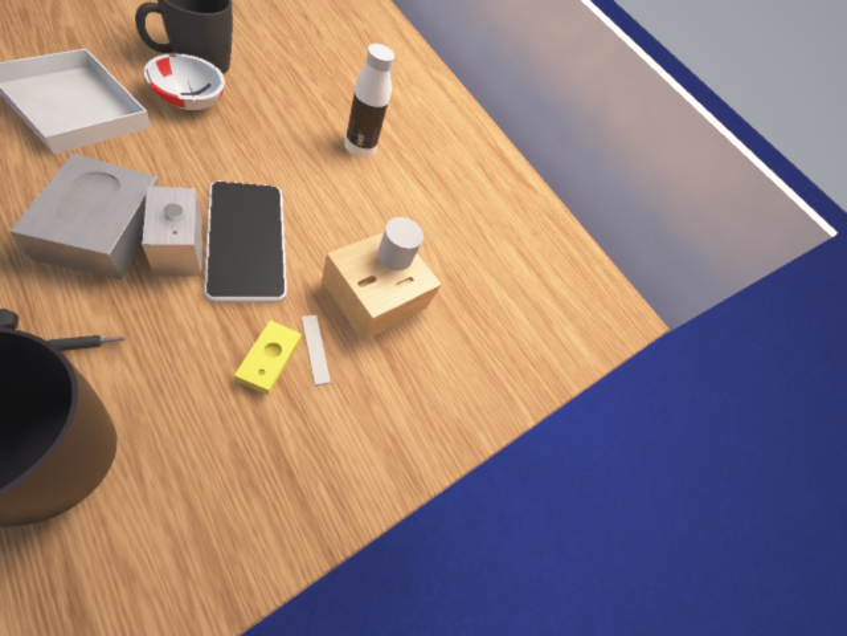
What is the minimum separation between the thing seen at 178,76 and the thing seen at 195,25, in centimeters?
0.8 cm
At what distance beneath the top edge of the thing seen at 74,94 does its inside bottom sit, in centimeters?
2.0 cm
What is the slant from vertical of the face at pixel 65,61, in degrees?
0 deg
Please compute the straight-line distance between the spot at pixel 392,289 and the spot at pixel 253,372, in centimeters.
15.1 cm
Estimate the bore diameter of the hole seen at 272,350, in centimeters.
1.6 cm
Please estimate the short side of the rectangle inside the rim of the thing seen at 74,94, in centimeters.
9.7 cm
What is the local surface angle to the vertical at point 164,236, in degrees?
90 deg
